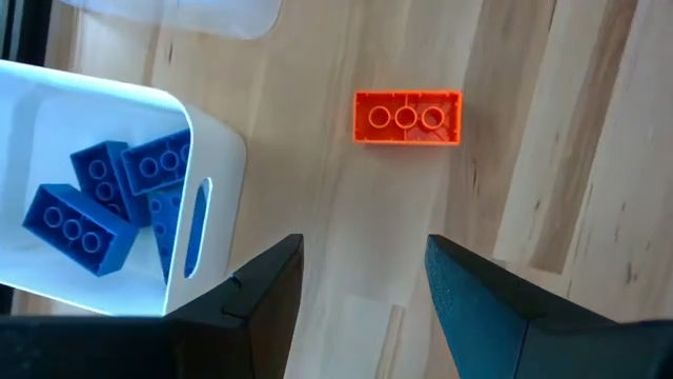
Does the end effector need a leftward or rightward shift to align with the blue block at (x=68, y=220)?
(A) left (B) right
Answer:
A
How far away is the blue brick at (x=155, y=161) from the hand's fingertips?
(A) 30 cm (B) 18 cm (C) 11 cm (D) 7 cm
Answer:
B
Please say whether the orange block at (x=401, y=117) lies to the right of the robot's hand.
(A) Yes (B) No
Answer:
A
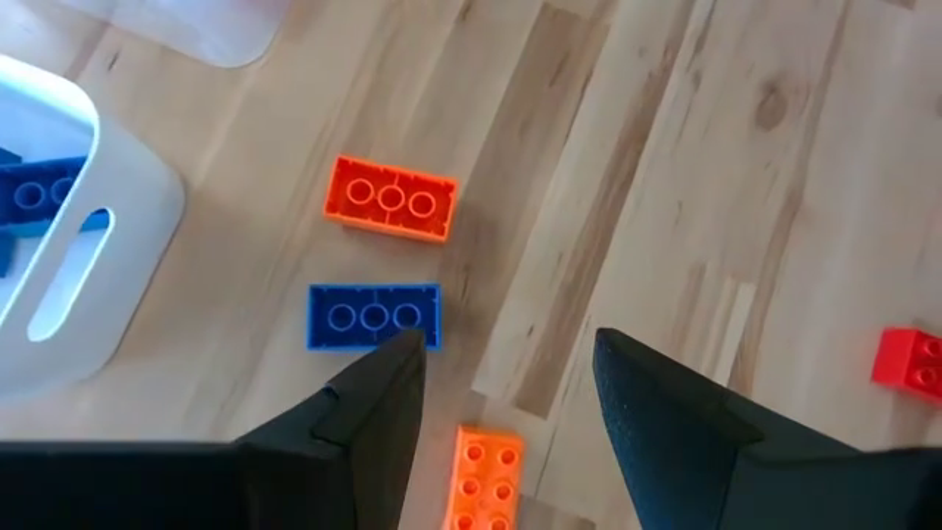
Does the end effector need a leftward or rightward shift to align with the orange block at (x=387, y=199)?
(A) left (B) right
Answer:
A
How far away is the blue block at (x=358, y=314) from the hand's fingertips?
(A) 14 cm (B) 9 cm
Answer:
A
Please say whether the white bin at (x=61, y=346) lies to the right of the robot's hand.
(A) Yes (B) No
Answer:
B
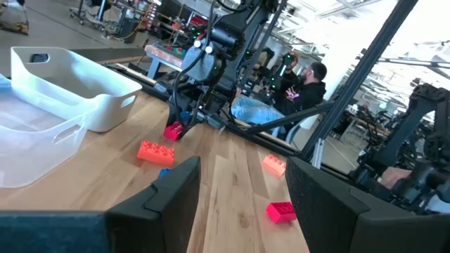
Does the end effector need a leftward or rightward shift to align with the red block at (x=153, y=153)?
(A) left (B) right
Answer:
A
